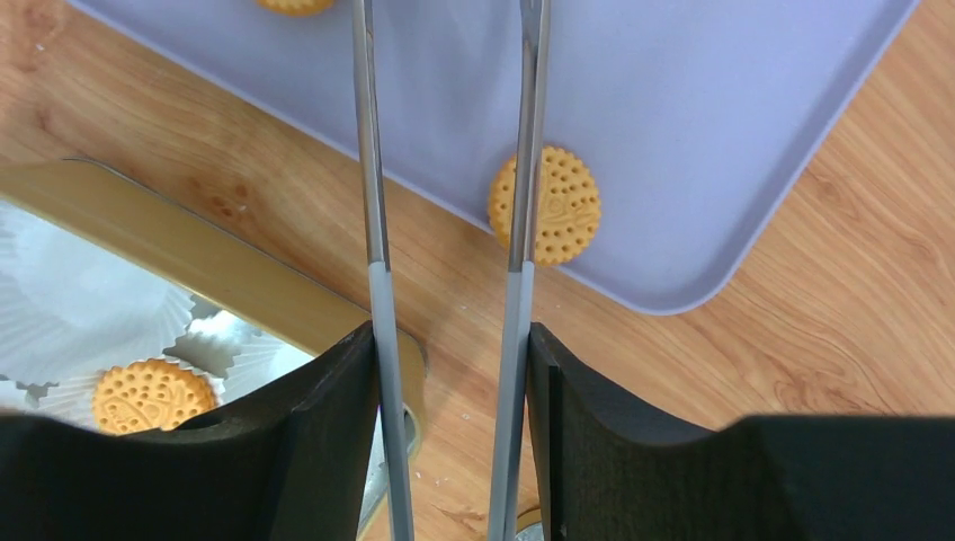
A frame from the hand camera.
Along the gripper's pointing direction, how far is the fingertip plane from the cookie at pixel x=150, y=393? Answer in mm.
8 millimeters.
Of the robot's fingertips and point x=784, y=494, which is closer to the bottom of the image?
Point x=784, y=494.
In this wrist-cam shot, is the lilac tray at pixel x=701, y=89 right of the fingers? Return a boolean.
True
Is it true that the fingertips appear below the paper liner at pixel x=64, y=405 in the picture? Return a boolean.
False.
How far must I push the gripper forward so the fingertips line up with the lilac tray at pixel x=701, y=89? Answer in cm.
10.8 centimeters.
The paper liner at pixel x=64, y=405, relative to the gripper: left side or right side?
Left.
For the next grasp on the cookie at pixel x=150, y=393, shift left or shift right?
Left.
